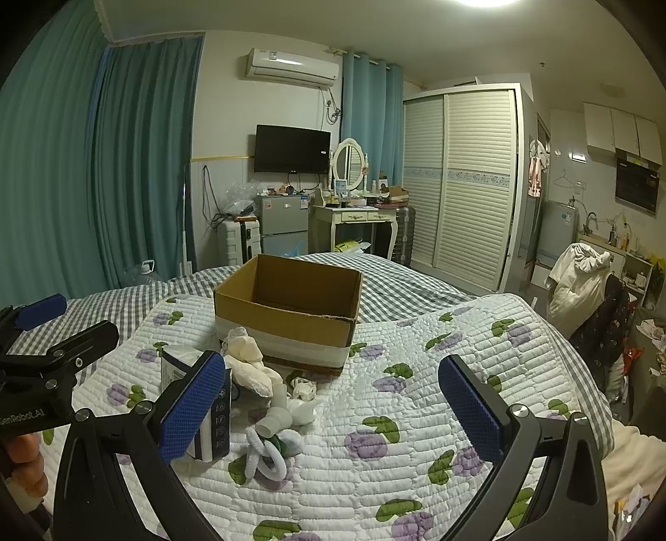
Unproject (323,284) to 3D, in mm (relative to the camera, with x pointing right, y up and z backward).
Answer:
(-17, -11, -526)

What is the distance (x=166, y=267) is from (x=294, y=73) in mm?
2107

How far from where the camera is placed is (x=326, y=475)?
20.8cm

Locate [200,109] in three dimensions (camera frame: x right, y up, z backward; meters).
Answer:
(-1.114, 1.443, -1.614)

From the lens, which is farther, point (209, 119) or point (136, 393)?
point (209, 119)

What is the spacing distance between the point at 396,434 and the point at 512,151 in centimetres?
236.6

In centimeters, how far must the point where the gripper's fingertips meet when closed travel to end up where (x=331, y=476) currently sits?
18.4

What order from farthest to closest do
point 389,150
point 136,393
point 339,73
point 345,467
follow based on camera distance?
point 389,150 > point 339,73 > point 136,393 > point 345,467

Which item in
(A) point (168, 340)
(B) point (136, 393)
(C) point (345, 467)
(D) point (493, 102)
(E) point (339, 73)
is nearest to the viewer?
(C) point (345, 467)

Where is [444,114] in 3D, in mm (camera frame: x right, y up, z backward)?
(1163, 1704, -2065)

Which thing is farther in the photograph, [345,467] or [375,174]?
[375,174]

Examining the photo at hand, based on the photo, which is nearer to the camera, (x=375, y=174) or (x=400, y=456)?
(x=400, y=456)

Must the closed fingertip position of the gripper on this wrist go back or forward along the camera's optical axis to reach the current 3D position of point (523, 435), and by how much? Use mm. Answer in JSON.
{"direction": "back", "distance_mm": 82}

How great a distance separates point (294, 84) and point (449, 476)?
2.737 metres

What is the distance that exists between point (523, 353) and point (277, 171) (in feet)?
7.414

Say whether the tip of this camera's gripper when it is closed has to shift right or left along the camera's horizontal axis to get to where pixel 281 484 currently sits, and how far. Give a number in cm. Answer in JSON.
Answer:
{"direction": "left", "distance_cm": 5.2}

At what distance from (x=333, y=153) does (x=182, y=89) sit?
1.617 meters

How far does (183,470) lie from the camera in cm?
19.8

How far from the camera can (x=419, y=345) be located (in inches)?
16.36

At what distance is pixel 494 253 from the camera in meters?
1.991

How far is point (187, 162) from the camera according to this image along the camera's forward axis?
175.6 cm

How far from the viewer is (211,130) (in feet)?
5.708

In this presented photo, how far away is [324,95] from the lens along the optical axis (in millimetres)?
2109

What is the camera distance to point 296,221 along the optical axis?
79.96 inches

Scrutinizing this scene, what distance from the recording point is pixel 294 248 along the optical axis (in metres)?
2.083

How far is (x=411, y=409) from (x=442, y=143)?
2709 mm

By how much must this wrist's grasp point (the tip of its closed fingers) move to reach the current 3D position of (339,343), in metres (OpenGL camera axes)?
(0.010, -0.056, -0.234)
